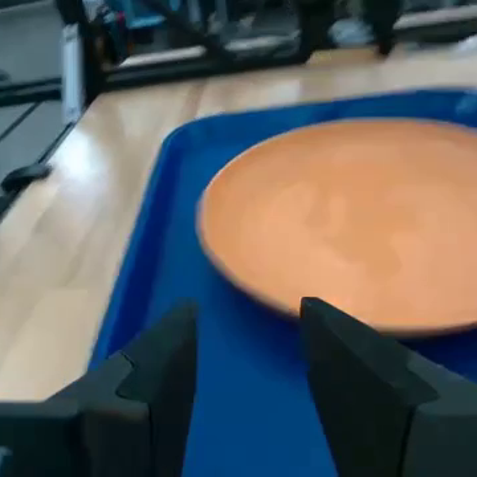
* **approach-axis distance from the fingertips to the plate at x=406, y=219 (millimetres):** 199
* **the plate at x=406, y=219 side relative to gripper (left/right):** right
